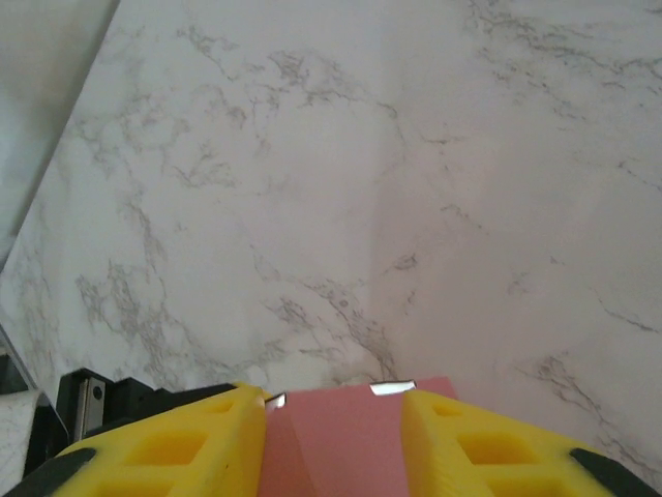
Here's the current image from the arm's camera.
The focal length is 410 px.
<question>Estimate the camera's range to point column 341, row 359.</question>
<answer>~235 mm</answer>
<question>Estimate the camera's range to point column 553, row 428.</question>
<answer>~176 mm</answer>
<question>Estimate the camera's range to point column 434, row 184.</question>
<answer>~226 mm</answer>
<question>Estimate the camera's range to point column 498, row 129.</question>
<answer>~214 mm</answer>
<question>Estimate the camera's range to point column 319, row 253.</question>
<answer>~257 mm</answer>
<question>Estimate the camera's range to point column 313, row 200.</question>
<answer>~268 mm</answer>
